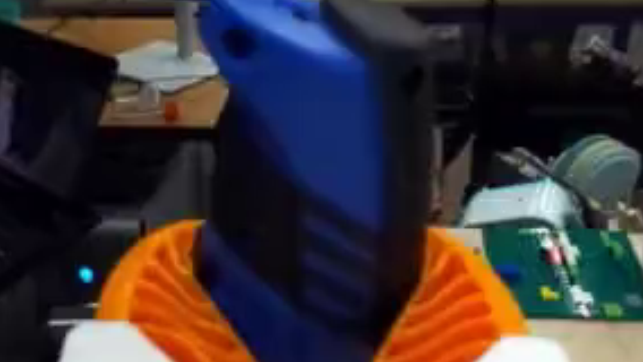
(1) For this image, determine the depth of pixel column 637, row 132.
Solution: I'd estimate 241 centimetres.
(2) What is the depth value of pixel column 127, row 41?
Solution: Pixel column 127, row 41 sits about 194 centimetres away.
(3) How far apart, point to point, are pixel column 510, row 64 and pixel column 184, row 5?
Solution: The distance is about 135 centimetres.
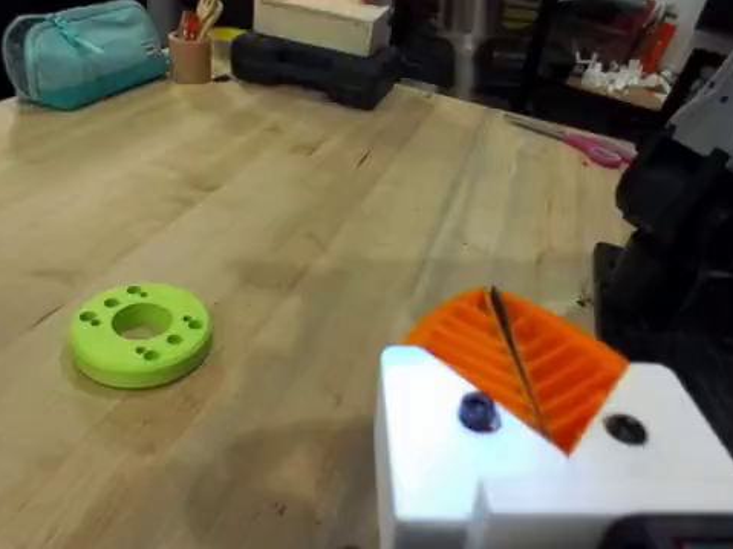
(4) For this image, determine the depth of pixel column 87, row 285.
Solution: I'd estimate 41 centimetres.
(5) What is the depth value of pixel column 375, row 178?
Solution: Pixel column 375, row 178 sits about 64 centimetres away.
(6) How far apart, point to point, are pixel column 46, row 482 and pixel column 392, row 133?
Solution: The distance is about 59 centimetres.
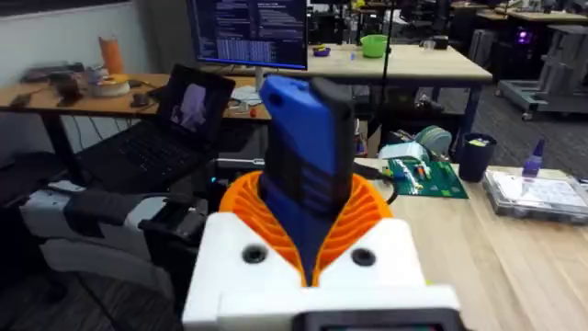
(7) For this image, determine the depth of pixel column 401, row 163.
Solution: I'd estimate 88 centimetres.
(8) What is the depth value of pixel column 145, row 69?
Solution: Pixel column 145, row 69 sits about 339 centimetres away.
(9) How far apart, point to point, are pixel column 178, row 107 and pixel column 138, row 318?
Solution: The distance is about 100 centimetres.
